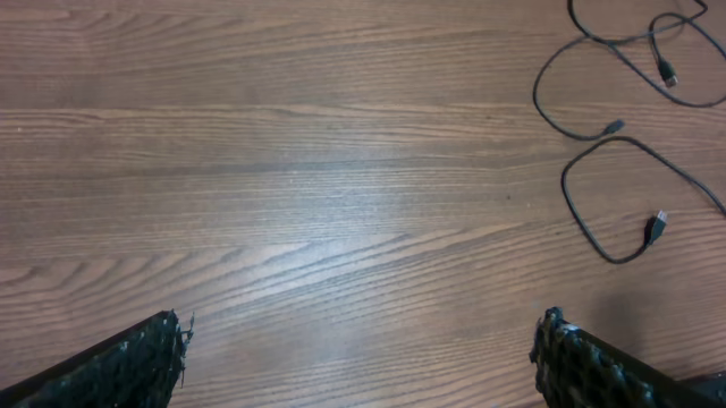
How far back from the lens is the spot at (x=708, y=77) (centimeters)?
58.9 cm
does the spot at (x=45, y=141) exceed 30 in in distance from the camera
No
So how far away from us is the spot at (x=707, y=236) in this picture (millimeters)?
501 mm
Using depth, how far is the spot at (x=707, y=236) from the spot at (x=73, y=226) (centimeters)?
76.5 cm
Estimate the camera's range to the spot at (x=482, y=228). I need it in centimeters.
43.5 cm
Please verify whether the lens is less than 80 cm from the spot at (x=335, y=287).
Yes
